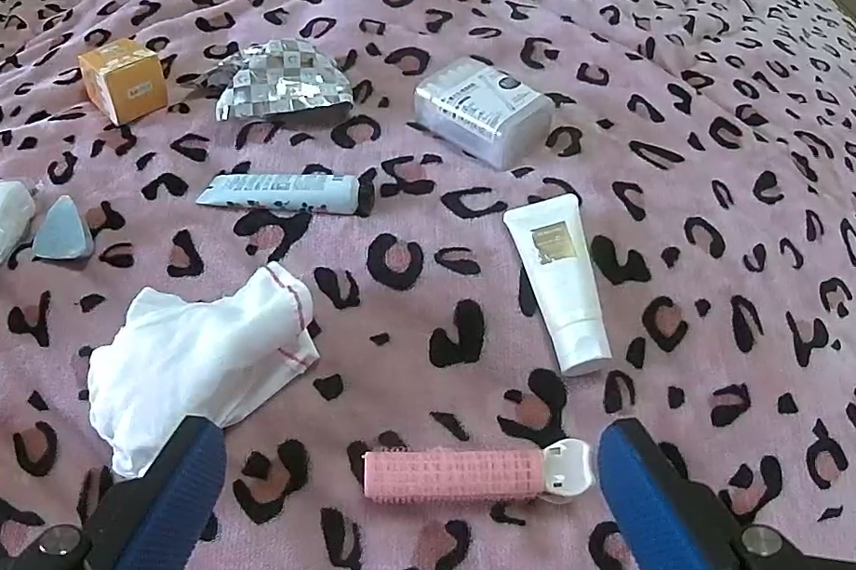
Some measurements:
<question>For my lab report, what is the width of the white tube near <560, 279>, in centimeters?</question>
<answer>The true width of the white tube near <560, 279> is 3.5 centimeters.</answer>
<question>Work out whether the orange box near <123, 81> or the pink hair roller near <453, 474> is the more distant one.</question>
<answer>Between the pink hair roller near <453, 474> and the orange box near <123, 81>, the one that lies farther from the camera is the orange box.</answer>
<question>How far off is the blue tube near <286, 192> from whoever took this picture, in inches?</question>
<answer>In camera coordinates, the blue tube near <286, 192> has a depth of 13.7 inches.</answer>
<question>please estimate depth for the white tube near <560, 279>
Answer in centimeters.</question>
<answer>The white tube near <560, 279> is at a depth of 30.8 centimeters.</answer>
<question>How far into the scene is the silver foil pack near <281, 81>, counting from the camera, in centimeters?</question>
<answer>Along the camera's viewing axis, the silver foil pack near <281, 81> is 38.7 centimeters out.</answer>
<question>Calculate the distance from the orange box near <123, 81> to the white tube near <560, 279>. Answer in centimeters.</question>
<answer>Straight-line distance, the orange box near <123, 81> to the white tube near <560, 279>: 33.5 centimeters.</answer>
